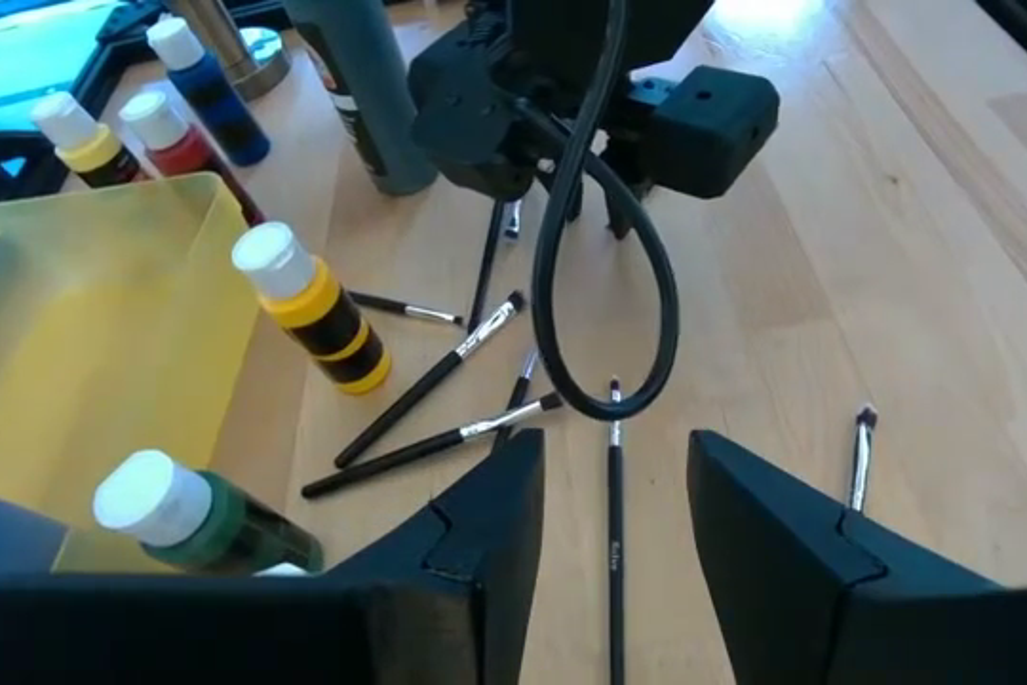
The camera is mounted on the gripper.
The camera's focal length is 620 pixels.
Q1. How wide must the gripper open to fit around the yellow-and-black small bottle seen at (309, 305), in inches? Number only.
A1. 1.2

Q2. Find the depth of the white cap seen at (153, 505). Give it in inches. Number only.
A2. 7.7

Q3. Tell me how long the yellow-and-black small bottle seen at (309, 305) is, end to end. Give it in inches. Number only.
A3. 3.9

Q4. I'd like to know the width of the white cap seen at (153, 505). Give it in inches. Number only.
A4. 1.3

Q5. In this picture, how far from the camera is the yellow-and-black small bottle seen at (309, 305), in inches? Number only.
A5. 10.7

